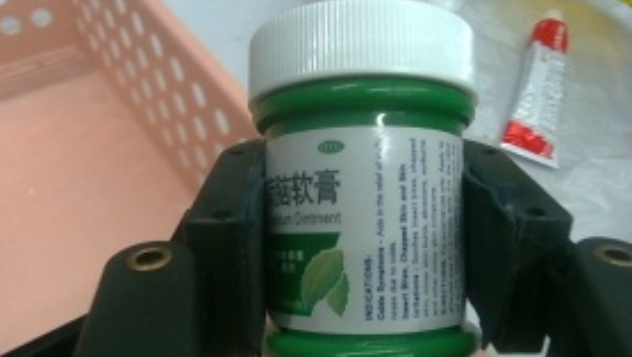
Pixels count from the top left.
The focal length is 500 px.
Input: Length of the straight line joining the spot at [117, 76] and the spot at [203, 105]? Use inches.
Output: 3.7 inches
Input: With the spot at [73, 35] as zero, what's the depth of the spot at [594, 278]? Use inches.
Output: -8.4 inches
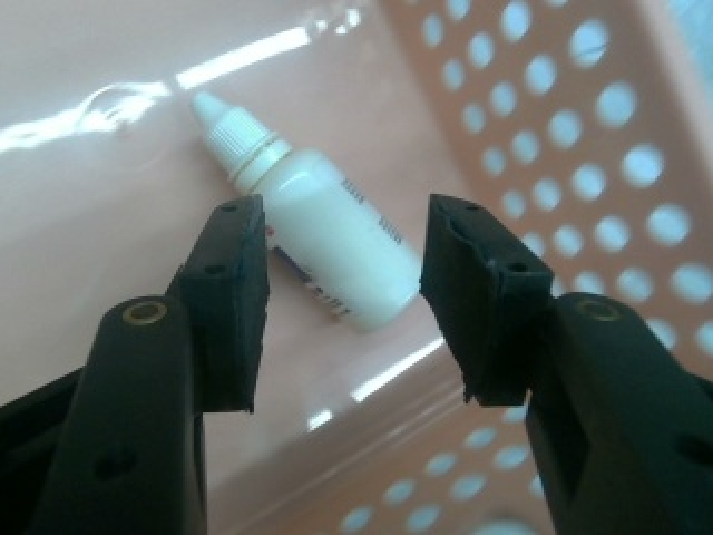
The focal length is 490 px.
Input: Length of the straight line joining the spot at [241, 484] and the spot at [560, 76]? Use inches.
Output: 5.9 inches
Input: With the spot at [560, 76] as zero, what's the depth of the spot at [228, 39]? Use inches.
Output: 1.3 inches
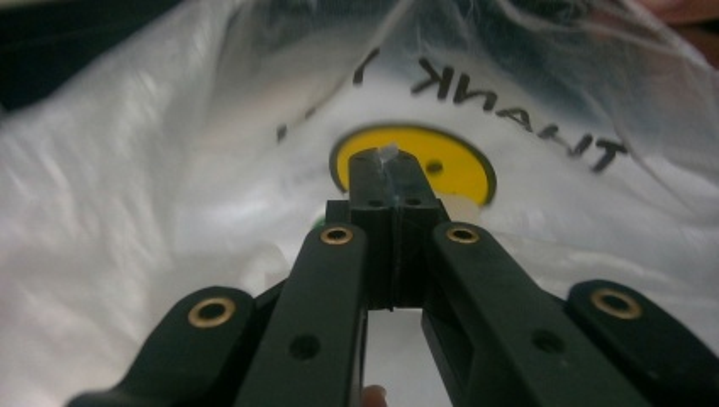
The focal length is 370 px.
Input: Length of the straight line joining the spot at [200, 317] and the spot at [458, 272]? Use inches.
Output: 1.9 inches
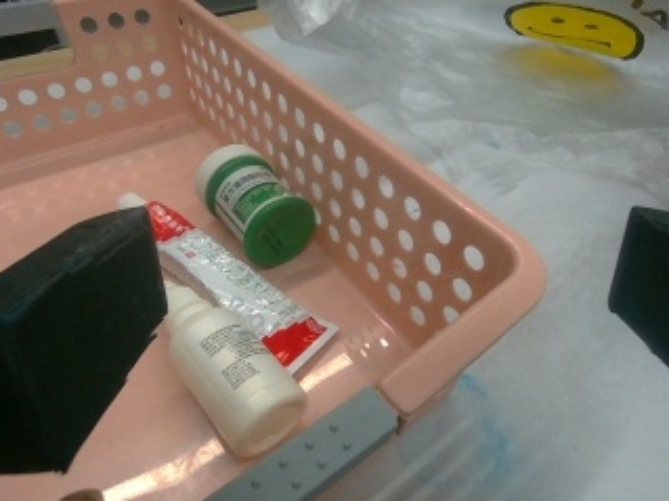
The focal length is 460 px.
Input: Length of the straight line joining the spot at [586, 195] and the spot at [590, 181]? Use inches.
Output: 0.7 inches
